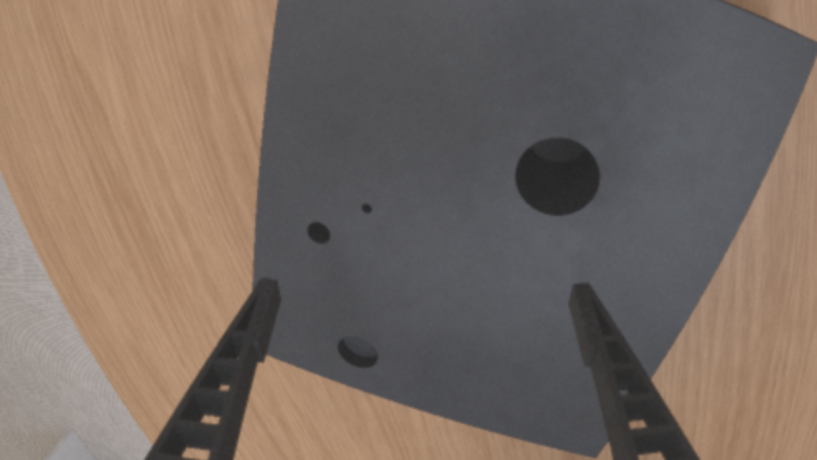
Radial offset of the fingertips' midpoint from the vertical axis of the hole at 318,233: 5.4 centimeters
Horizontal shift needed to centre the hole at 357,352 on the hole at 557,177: 11.6 centimeters
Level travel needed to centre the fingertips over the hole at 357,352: 8.2 centimeters
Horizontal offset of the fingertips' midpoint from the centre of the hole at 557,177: 3.7 centimeters
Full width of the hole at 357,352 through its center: 1.8 centimeters
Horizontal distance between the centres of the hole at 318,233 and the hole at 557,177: 9.1 centimeters
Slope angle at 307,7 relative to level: 0°
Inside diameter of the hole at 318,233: 1.0 centimeters
